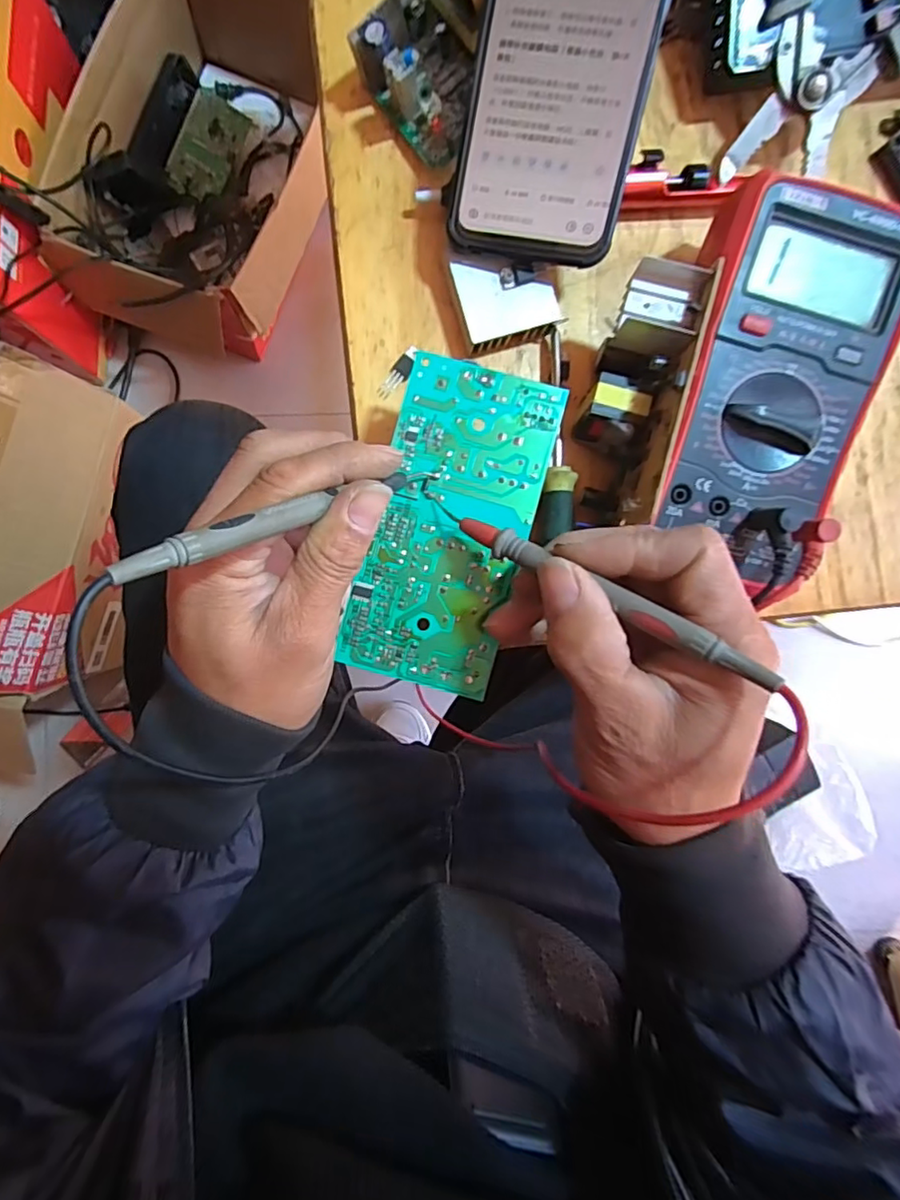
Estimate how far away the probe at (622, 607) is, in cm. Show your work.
Opposite edges: (459, 522), (785, 685)
Actual size ≈ 13.7 cm
Apparent size = √((785 - 459)² + (685 - 522)²) = 364 px
Focal length ≈ 570 px
Distance = focal length × actual size / apparent size = 570 × 13.7 / 364 = 21.5 cm
